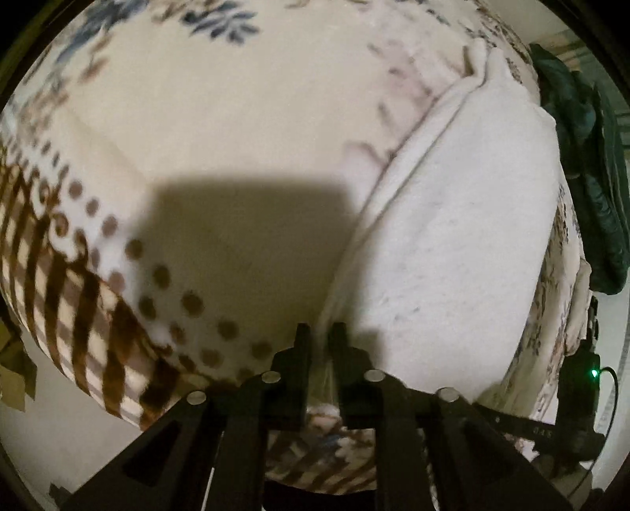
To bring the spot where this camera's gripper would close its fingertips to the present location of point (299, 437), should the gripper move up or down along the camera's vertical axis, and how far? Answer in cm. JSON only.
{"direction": "down", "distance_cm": 6.6}

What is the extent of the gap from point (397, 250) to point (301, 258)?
0.185 ft

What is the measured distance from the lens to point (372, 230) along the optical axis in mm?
125

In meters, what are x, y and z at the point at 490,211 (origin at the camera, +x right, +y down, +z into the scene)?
(0.134, -0.041, 0.146)

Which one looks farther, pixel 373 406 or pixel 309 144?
pixel 309 144

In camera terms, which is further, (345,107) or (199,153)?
(345,107)

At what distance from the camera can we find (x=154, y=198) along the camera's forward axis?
0.275ft

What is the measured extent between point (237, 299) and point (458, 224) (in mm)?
143

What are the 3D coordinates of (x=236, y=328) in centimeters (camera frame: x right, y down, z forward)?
(-3.6, 2.9, 10.0)

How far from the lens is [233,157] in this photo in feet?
0.318

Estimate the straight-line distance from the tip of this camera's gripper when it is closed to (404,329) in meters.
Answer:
0.059

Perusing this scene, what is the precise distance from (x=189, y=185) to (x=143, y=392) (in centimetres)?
10.6

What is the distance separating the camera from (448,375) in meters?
0.155

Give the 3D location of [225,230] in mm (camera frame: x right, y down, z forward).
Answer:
(-39, -15, 97)

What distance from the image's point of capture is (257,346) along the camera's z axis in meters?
0.104

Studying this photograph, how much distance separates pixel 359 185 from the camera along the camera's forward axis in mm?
117

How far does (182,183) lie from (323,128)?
0.246 ft

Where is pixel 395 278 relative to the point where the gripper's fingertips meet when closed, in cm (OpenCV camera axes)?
(4.6, -2.7, 0.3)

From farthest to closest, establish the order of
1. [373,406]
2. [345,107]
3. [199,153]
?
[345,107] → [199,153] → [373,406]

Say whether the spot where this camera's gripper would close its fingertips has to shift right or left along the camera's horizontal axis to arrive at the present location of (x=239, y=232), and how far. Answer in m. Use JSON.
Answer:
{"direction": "left", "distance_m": 0.033}

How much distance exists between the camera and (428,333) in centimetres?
14.9

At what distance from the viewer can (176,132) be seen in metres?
0.086

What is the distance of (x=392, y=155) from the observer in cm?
12.2

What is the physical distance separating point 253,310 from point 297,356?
29 millimetres

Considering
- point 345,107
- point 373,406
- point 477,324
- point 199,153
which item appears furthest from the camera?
point 477,324

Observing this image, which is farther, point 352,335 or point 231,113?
point 352,335

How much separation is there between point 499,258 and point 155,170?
232 mm
